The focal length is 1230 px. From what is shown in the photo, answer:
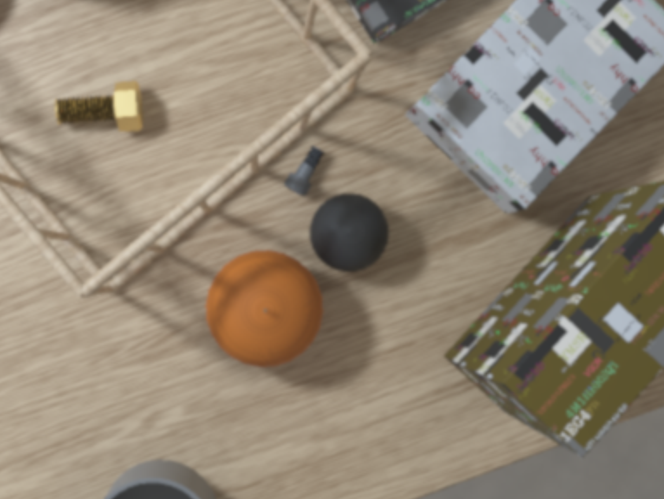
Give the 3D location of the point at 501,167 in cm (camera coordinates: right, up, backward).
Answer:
(11.7, 5.7, -84.8)

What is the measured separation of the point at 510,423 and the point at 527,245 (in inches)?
5.21

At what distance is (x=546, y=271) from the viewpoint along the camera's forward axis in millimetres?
832

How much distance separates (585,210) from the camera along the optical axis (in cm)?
88.5

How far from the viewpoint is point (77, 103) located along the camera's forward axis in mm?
873

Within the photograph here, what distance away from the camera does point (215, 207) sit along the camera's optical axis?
0.892 m

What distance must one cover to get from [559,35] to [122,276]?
35.2 centimetres

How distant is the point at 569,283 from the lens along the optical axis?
2.457 ft

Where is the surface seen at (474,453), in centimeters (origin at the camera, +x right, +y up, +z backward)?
(10.5, -15.0, -90.9)

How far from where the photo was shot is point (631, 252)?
0.702 meters

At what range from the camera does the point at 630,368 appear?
701 mm

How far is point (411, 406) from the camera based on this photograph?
0.906 meters
